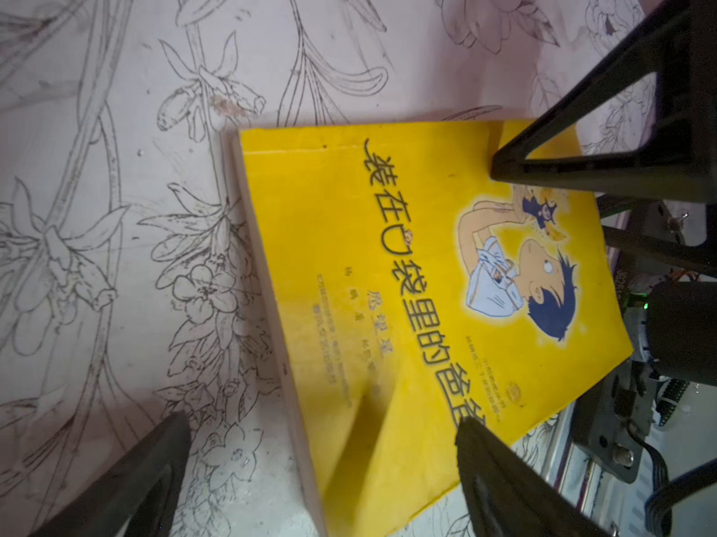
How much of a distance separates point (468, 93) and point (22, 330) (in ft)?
0.714

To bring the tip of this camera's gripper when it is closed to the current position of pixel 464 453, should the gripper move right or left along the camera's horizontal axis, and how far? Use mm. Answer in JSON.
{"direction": "right", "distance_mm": 44}

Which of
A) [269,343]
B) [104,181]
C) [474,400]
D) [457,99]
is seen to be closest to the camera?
[104,181]

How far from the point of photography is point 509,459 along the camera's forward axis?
0.256 feet

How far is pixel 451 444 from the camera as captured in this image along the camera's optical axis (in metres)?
0.127

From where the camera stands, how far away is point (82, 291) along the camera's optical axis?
8.4cm

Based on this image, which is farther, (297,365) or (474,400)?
(474,400)

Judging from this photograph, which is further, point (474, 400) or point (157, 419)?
point (474, 400)

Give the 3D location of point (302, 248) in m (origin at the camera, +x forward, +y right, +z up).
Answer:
(0.106, -0.021, 0.007)

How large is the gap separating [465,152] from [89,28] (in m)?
0.157

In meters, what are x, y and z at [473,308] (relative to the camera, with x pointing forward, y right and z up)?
(0.146, 0.051, -0.017)

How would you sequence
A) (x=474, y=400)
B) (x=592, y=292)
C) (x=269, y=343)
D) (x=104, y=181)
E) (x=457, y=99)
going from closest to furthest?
(x=104, y=181)
(x=269, y=343)
(x=474, y=400)
(x=457, y=99)
(x=592, y=292)

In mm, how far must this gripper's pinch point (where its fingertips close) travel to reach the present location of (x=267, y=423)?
31

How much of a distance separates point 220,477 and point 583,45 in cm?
34.2

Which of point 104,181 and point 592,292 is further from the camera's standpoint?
point 592,292

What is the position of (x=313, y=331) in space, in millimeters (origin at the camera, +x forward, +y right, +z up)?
(104, -16, -20)

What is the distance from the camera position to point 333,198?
0.115 metres

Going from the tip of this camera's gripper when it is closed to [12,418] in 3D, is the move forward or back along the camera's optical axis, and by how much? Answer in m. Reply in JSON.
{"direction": "back", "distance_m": 0.019}

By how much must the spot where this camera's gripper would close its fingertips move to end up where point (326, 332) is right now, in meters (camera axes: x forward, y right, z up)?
(0.012, 0.001, 0.028)

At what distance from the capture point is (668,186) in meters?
0.105

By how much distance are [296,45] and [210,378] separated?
130 mm

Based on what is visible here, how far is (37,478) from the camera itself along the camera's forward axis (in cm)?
7.8

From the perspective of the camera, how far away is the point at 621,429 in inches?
9.01

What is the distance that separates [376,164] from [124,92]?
0.307ft

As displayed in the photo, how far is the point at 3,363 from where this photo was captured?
74 mm

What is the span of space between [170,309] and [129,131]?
0.190 ft

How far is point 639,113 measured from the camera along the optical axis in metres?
0.288
